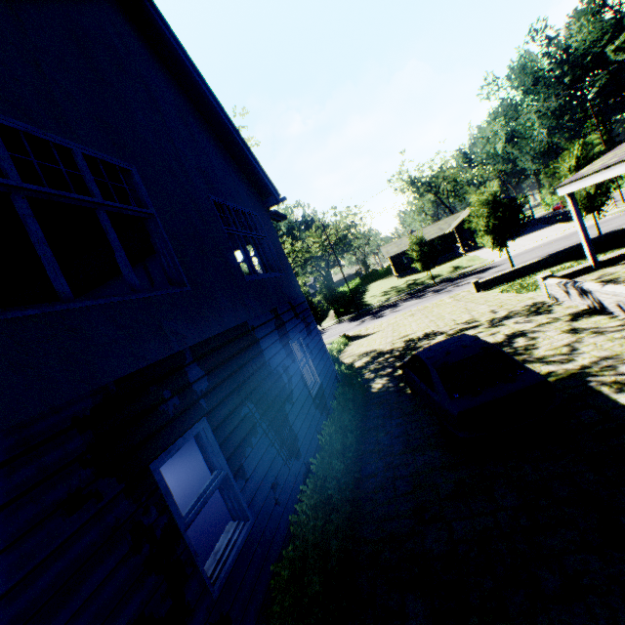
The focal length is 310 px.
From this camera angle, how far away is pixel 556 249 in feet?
87.4

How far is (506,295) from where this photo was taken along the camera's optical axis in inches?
652

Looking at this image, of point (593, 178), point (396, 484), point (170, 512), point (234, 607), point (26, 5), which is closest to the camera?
point (170, 512)

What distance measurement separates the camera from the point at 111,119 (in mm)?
4734

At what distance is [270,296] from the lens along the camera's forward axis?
26.1 feet

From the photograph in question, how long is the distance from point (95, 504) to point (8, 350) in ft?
4.69

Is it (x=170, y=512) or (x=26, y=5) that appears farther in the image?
(x=26, y=5)

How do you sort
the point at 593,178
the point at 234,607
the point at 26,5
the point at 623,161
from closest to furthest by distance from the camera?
1. the point at 234,607
2. the point at 26,5
3. the point at 623,161
4. the point at 593,178

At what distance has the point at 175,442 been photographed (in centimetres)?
355

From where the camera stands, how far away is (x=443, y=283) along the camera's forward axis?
34.2 m

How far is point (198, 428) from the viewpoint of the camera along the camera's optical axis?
157 inches

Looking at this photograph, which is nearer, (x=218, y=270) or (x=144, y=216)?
(x=144, y=216)

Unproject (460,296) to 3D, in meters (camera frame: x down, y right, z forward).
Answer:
(-1.25, 11.47, 24.22)

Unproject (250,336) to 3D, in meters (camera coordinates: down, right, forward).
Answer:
(0.47, -1.23, 6.20)

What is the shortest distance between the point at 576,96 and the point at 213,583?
103 metres

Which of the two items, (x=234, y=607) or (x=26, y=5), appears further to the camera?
(x=26, y=5)

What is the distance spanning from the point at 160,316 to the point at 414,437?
19.9 ft

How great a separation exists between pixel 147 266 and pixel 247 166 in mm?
5528

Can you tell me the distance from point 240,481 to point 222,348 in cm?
200

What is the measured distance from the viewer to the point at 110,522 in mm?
2650

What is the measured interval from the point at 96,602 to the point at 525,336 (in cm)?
1145

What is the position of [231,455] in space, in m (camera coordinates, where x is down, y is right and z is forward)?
(2.00, -1.13, 4.37)

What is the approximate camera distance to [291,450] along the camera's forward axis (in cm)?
592
